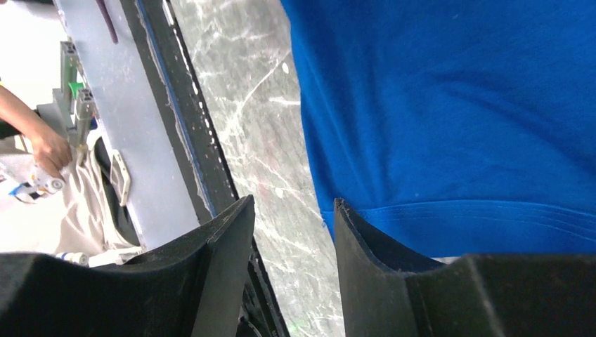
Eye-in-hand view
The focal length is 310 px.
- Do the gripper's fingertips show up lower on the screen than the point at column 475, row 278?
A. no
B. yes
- A
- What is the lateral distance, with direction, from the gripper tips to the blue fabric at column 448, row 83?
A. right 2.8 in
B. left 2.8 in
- A
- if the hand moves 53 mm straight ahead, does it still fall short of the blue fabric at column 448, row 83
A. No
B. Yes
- A
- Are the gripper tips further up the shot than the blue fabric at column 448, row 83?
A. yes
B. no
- B
